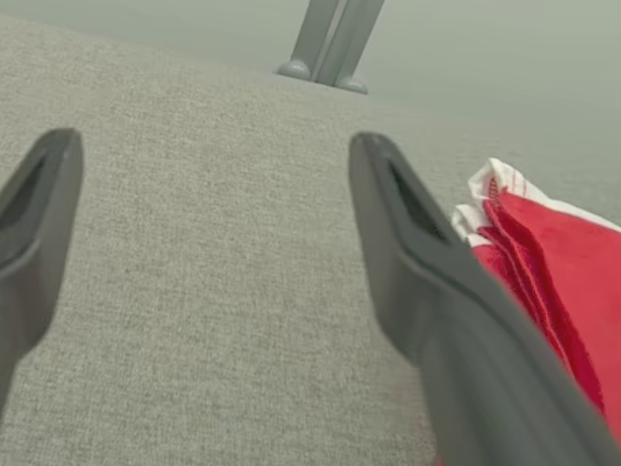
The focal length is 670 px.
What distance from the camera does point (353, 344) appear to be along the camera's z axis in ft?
0.91

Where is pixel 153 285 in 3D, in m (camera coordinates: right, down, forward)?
(-0.062, 0.021, 0.262)

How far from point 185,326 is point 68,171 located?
0.17m

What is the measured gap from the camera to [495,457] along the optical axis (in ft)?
0.23

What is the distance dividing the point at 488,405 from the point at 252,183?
0.869 ft

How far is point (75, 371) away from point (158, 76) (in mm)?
222

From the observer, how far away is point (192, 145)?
33.9 cm

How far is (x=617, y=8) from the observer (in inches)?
29.96

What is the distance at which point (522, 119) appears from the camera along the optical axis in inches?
33.24

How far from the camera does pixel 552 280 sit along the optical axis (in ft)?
0.78

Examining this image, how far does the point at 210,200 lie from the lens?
0.31 m

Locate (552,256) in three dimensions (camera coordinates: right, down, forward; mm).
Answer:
(86, 7, 264)

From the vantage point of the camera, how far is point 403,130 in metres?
0.44

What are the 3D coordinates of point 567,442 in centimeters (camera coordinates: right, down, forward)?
(2.3, 1.9, 7.0)

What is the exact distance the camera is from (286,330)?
0.885ft

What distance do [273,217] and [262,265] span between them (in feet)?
0.11

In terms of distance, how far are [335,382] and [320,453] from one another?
0.03 meters

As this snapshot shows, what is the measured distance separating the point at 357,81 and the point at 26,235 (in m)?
0.74
